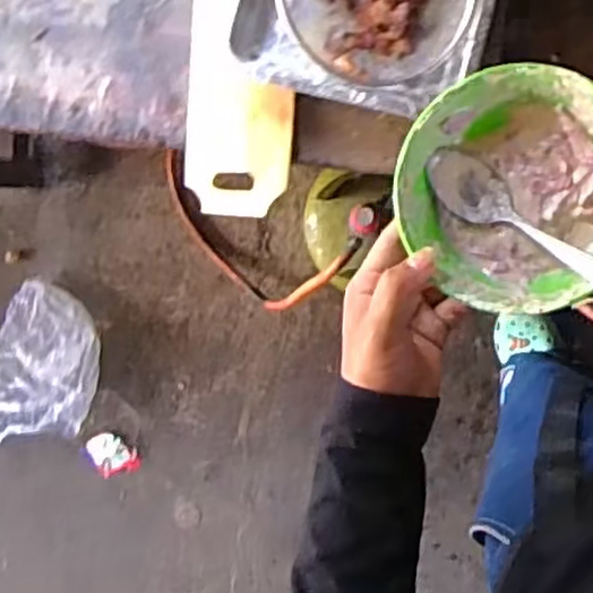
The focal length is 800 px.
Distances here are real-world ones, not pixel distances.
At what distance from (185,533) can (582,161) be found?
1.29 meters

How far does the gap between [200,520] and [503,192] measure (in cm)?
121.9

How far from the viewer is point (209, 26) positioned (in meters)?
0.82

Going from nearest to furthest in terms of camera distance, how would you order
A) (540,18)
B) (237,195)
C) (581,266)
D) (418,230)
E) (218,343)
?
(581,266) → (418,230) → (540,18) → (237,195) → (218,343)

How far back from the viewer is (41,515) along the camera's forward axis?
1.63m

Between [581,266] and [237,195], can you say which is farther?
[237,195]

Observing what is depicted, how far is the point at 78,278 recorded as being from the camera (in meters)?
1.62

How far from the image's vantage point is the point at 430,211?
1.647 feet

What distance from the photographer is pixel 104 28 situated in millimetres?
897

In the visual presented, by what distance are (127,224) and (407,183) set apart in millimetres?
1128

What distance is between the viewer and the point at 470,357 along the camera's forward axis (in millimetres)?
1410

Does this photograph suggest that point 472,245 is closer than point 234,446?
Yes

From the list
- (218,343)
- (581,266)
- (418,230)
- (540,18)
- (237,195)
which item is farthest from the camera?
(218,343)

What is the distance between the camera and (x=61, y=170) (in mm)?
1536

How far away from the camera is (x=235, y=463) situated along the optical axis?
1.54 m

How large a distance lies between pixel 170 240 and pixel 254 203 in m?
0.67

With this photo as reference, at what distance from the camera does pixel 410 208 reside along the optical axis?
490 millimetres

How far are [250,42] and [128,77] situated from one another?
155mm

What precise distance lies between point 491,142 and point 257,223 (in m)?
0.99

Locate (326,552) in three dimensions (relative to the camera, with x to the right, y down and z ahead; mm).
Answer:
(19, 153, 493)

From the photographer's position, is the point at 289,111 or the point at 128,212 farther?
the point at 128,212

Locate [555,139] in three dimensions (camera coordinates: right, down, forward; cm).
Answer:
(16.2, -9.8, 48.3)

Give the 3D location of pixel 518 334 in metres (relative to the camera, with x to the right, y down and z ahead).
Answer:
(0.386, 0.066, 1.365)
